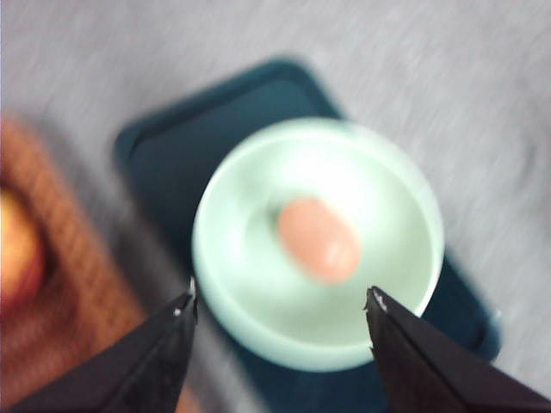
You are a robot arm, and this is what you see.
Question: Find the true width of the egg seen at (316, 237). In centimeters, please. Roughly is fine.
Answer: About 4 centimeters

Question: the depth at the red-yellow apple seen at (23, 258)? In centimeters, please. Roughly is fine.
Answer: About 20 centimeters

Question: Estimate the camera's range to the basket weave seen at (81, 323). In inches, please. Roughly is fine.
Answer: About 9 inches

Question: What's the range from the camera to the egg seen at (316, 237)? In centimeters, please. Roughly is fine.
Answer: About 27 centimeters

